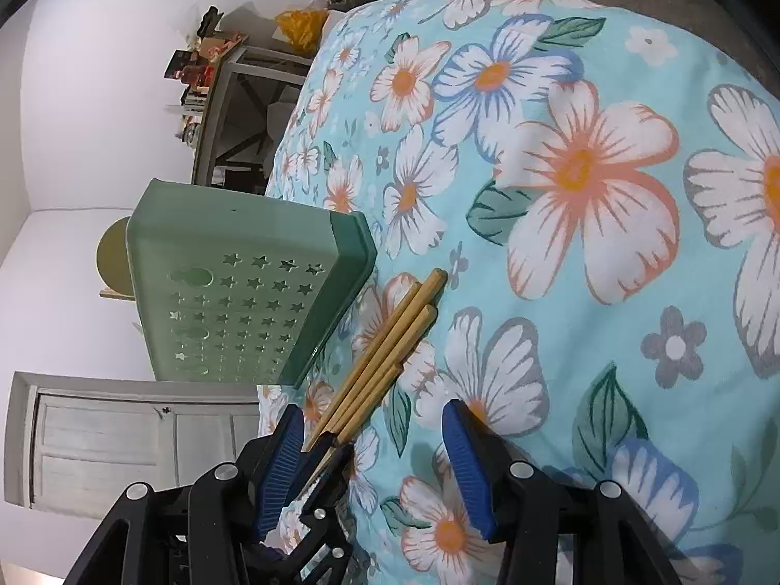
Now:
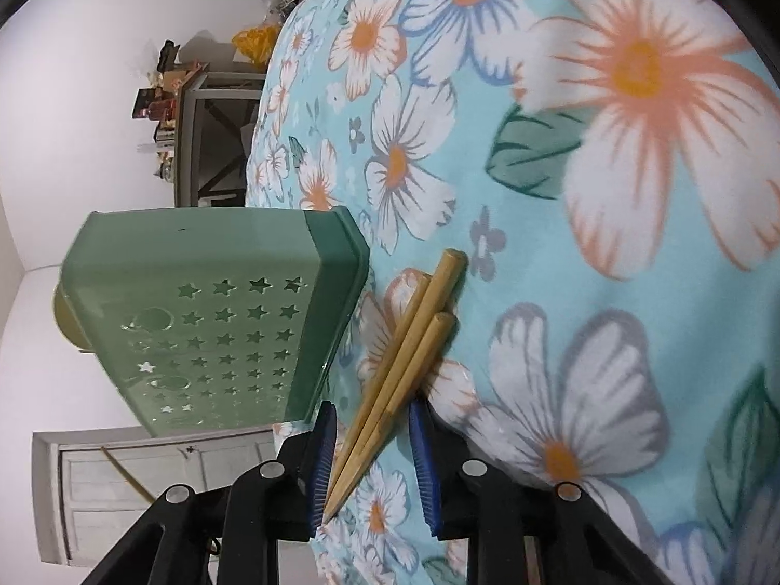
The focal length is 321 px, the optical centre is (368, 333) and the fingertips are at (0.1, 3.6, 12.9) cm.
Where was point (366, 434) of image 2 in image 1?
[351, 393]
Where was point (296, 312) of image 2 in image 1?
[311, 290]
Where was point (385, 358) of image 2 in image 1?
[378, 336]
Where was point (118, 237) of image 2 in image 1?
[180, 205]
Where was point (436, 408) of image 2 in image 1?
[406, 374]
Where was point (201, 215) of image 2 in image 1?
[250, 201]
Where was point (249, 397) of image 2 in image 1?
[253, 356]
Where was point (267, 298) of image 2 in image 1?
[291, 276]
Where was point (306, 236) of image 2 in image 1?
[329, 232]
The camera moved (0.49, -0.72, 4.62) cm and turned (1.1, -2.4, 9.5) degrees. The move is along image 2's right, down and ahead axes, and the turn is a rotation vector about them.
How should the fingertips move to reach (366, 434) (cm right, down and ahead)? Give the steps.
In image 1: (351, 393)
Lens distortion: too large to triangulate
Depth: about 14.1 cm
Right of the camera: about -0.1 cm
Down from the camera: about 4.6 cm
Offset = (right, down, depth) - fingertips = (-0.1, 4.6, 14.1) - (0.1, 3.6, 12.9) = (-0.2, 1.0, 1.2) cm
Between the fingers? maybe
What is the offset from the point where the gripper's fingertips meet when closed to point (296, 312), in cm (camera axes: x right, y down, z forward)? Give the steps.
In image 1: (311, 290)
Lens distortion: small
Without the rotation = (311, 290) rotated by (-1.1, 2.4, -9.5) degrees = (319, 305)
Shift in x = 319 - 296 = 23 px
Pixels from centre = 319 - 368 = -49 px
Depth = (focal length * move right - pixels from centre * move ahead) / shift = (321 * 0.49 - (-49) * 4.62) / 23 = (157.29 - (-226.38)) / 23 = 383.67 / 23 = 16.7 cm
Right of the camera = (x - centre x) * depth / focal length = (296 - 368) * 16.7 / 321 = -3.7 cm
Down from the camera = (y - centre y) * depth / focal length = (312 - 333) * 16.7 / 321 = -1.1 cm
Offset = (right, down, depth) - fingertips = (-3.7, -1.1, 16.7) - (0.1, 3.6, 12.9) = (-3.8, -4.7, 3.8) cm
Between the fingers? no
